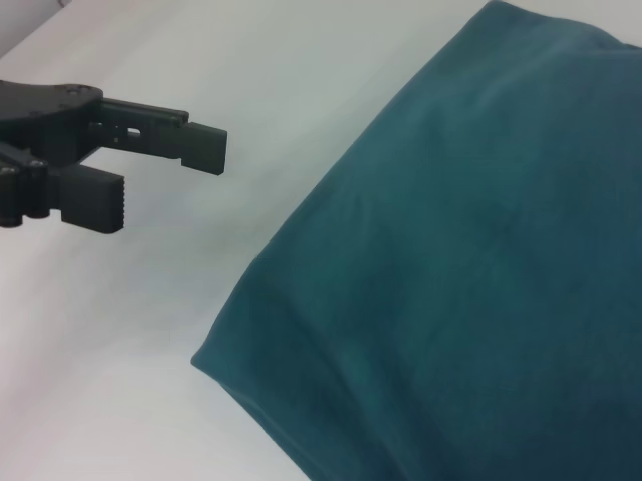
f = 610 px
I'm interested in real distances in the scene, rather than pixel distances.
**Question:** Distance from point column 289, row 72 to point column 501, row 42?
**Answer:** 15.0 centimetres

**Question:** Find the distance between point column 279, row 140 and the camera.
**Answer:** 38.1 centimetres

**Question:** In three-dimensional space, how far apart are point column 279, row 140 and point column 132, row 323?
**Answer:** 14.1 centimetres

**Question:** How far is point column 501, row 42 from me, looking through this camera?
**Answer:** 34.0 centimetres

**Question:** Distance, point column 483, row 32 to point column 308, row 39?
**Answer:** 13.9 centimetres

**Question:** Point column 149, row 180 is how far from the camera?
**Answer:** 41.3 centimetres

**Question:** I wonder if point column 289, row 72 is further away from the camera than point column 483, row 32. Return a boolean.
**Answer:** true

